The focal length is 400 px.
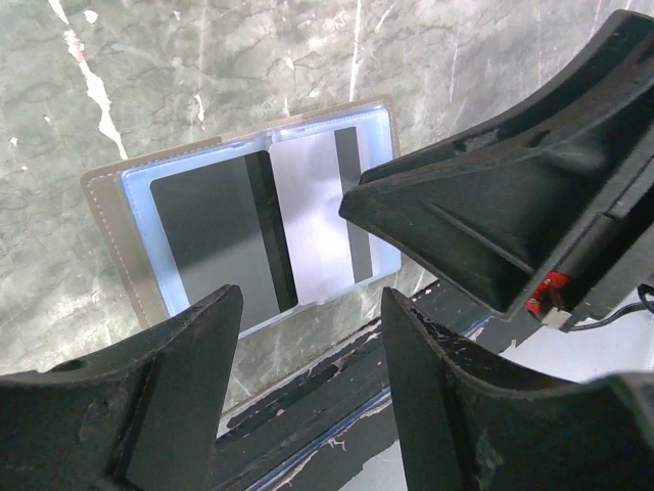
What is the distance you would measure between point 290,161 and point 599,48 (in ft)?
0.421

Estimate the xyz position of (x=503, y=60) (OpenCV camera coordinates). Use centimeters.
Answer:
(11.9, -12.6, 26.6)

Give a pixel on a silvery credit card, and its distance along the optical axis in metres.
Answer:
[313, 215], 0.209 metres

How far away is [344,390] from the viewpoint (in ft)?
0.884

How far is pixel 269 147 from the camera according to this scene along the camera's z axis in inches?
7.36

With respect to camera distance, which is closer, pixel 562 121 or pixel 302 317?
pixel 562 121

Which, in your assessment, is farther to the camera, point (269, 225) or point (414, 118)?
point (414, 118)

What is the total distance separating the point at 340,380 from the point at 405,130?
16.4cm

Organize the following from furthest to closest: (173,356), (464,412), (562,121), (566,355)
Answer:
(566,355) → (562,121) → (173,356) → (464,412)

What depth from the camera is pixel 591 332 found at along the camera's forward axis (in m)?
0.494

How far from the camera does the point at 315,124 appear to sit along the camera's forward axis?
0.654 ft

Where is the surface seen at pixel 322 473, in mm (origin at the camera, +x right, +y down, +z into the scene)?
(-3, 153, 271)

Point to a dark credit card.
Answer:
(209, 241)

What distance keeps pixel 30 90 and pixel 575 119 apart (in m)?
0.178

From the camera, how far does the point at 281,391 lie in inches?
9.44

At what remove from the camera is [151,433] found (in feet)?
0.250

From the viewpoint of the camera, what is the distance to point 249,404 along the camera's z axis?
23.0 cm

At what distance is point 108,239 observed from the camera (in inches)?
6.50

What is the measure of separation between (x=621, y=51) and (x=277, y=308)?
0.597ft
